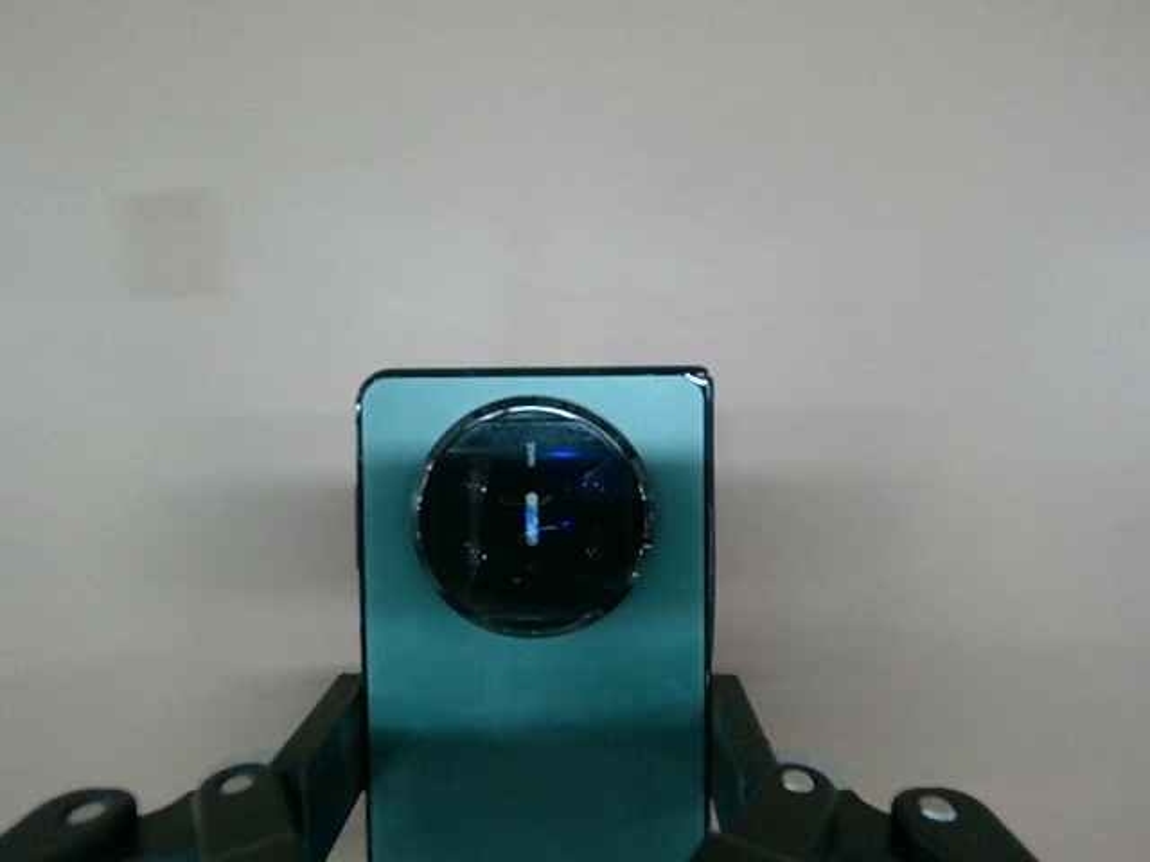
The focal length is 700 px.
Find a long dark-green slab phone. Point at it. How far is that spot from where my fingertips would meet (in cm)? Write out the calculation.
Where the fingertips would meet: pixel (536, 702), depth ≈ 16.4 cm
Long dark-green slab phone: pixel (534, 620), depth ≈ 13.2 cm
Ahead = object depth − fingertip depth = 13.2 − 16.4 = -3.2 cm
Right of the fingertips ≈ 0.2 cm
Down from the fingertips ≈ -2.8 cm
Straight-line distance = √(ahead² + right² + down²) = √((-3.2)² + 0.2² + (-2.8)²) = 4.3 cm
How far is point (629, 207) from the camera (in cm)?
19.8
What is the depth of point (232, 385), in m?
0.20
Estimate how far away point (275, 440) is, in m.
0.20
